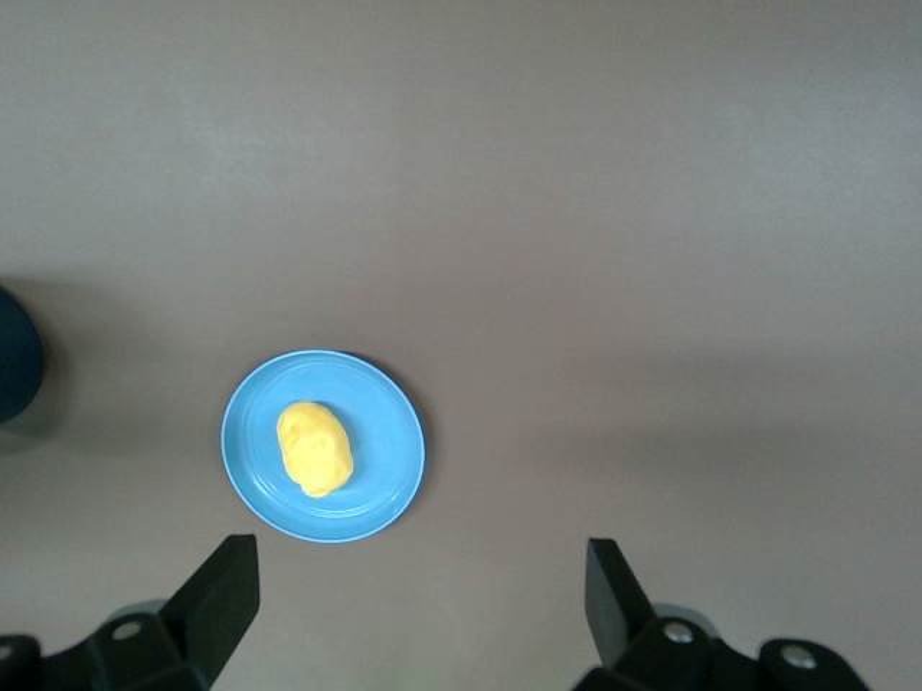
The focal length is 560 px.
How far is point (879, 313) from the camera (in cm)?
51.2
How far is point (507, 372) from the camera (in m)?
0.537
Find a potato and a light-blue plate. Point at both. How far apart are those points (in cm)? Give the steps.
Potato: pixel (314, 448), depth: about 50.6 cm
Light-blue plate: pixel (386, 491), depth: about 55.8 cm
Difference across the image: about 7.8 cm
Depth difference = 55.8 - 50.6 = 5.2 cm
Distance = sqrt(difference across the image^2 + depth difference^2) = sqrt(7.8^2 + 5.2^2) = 9.4 cm
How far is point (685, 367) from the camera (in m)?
0.529
